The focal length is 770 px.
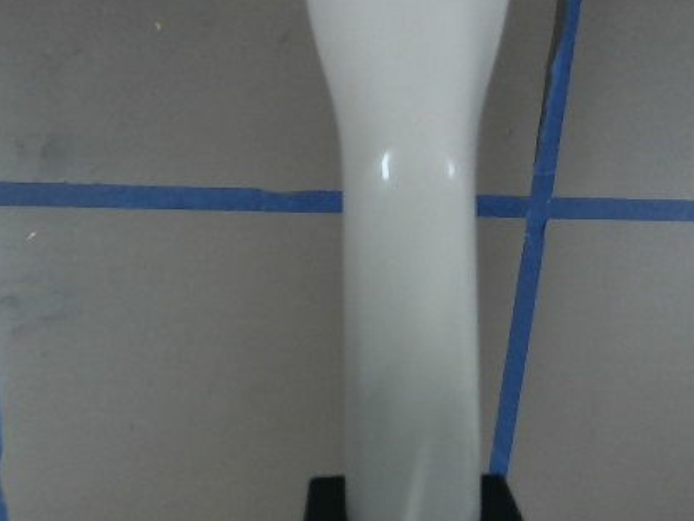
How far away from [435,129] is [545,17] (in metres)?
0.202

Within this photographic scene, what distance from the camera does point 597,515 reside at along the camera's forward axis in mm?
403

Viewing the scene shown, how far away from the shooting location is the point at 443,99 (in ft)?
0.439

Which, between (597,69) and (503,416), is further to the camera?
(503,416)

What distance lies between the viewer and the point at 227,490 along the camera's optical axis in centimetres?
37.3

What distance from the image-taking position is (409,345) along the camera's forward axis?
0.131 metres

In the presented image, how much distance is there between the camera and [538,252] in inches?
13.62

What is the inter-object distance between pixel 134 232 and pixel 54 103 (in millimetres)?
60

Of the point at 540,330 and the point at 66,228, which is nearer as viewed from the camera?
the point at 66,228

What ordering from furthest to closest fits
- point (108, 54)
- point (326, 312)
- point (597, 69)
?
1. point (326, 312)
2. point (597, 69)
3. point (108, 54)

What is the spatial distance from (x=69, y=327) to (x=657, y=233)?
10.37 inches

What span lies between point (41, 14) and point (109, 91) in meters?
0.037

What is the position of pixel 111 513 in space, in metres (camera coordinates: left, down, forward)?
(0.111, 0.120, 0.371)

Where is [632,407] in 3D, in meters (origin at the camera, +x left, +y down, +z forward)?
(-0.140, 0.072, 0.381)

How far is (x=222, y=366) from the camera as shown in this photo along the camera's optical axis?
13.77 inches

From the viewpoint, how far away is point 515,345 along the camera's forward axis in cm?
36.2

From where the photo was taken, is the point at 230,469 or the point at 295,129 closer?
the point at 295,129

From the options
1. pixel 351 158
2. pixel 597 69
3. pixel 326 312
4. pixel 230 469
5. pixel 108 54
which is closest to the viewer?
pixel 351 158

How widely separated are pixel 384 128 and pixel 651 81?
23.2 cm

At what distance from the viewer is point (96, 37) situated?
295 millimetres

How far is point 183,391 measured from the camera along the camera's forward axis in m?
0.352

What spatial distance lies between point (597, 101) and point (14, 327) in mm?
266

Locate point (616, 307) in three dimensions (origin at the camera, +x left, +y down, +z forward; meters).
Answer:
(-0.125, 0.022, 0.360)
